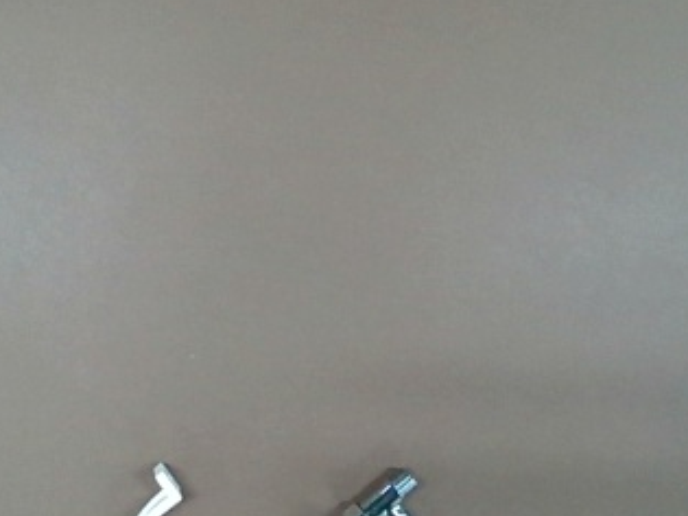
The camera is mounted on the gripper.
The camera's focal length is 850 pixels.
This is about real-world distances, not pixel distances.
The point at [129, 145] and the point at [549, 1] sit about 33.3 centimeters from each other.
Measured point to point, the point at [571, 506] and the point at [79, 208] are 43.7 centimeters apart.
The point at [326, 49] is at a depth of 63.8 centimeters.
The point at [571, 506] sits 66.0 centimeters from the camera.
